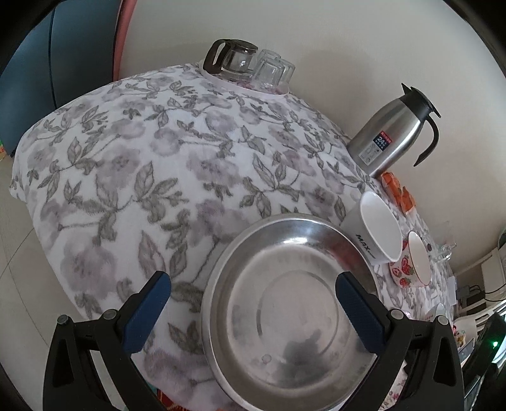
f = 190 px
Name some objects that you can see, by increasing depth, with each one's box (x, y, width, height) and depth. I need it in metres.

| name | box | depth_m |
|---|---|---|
| round metal tray | [201, 214, 176, 197] | 0.177 |
| white plastic cup | [340, 191, 62, 74] | 0.301 |
| glass coffee pot | [203, 39, 55, 40] | 0.383 |
| clear drinking glass | [251, 58, 33, 32] | 0.392 |
| clear drinking glass | [256, 49, 25, 16] | 0.402 |
| orange snack packet | [400, 187, 16, 28] | 0.403 |
| orange snack packet | [381, 172, 21, 35] | 0.407 |
| clear drinking glass | [279, 58, 16, 26] | 0.414 |

